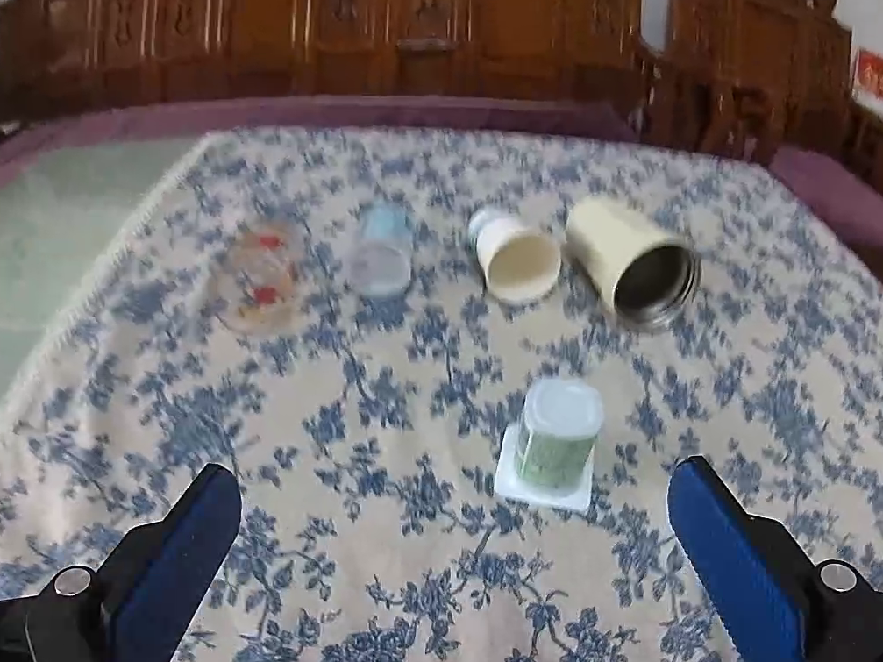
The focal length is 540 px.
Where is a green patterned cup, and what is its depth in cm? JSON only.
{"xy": [558, 434], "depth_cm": 29.5}
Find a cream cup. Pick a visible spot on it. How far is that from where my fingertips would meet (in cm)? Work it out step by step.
Where the fingertips would meet: at (455, 454), depth: about 13.1 cm
Cream cup: at (516, 254), depth: about 46.7 cm
Ahead = object depth - fingertip depth = 46.7 - 13.1 = 33.6 cm
Right of the fingertips: about 5.3 cm
Down from the fingertips: about -8.7 cm
Straight-line distance = sqrt(ahead^2 + right^2 + down^2) = sqrt(33.6^2 + 5.3^2 + (-8.7)^2) = 35.1 cm
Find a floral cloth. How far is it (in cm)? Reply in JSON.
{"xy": [370, 596], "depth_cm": 26.6}
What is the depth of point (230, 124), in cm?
118.0
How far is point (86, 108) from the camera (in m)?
1.321
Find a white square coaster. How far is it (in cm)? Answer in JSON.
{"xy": [570, 496], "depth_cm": 32.7}
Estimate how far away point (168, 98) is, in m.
1.343
